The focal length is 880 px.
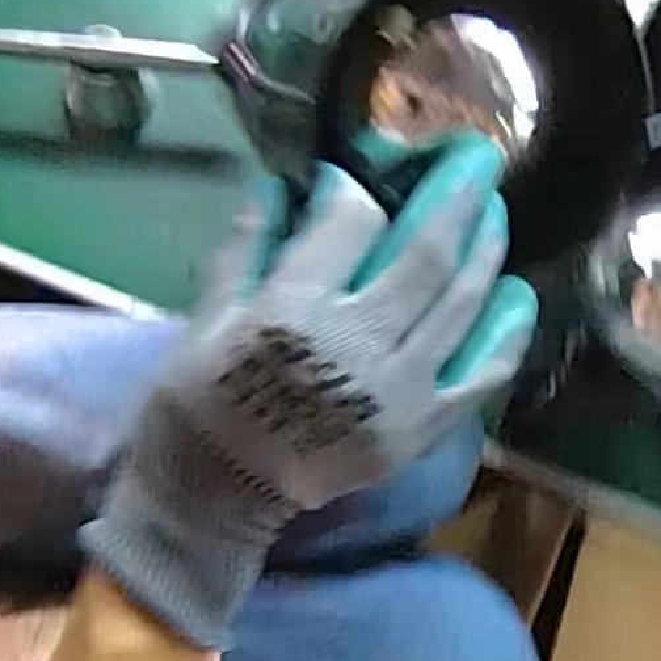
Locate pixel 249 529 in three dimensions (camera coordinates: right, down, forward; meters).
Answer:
(-0.028, 0.068, 0.304)

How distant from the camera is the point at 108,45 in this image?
0.538 meters

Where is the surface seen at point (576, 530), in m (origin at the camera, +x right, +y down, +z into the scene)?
(0.146, 0.120, 0.546)

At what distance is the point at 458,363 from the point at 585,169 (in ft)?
0.554

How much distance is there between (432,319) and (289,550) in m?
0.193

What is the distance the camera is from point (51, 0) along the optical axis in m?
0.615

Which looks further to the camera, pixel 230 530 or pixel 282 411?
pixel 230 530

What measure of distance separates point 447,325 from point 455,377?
1.8cm

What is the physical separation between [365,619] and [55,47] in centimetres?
38.2

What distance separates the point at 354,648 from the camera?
16.68 inches

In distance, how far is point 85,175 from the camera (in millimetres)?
594

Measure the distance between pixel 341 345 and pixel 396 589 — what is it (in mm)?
217

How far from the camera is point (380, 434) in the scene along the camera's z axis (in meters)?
0.283

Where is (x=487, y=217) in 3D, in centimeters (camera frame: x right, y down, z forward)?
(5.1, -3.8, 29.9)

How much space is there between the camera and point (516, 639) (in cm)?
43.8

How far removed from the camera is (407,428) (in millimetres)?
290

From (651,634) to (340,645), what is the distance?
0.217 meters

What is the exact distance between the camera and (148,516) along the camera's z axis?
29.2 cm

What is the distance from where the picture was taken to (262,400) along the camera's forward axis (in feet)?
0.886
